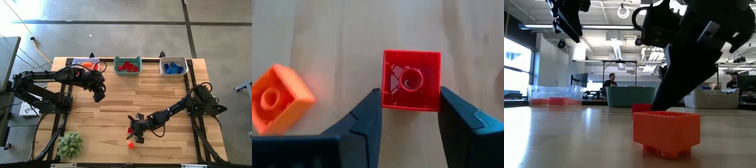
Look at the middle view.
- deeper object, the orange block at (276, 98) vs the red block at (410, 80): orange block
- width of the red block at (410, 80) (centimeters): 2.9
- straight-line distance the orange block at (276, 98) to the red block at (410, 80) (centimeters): 8.9
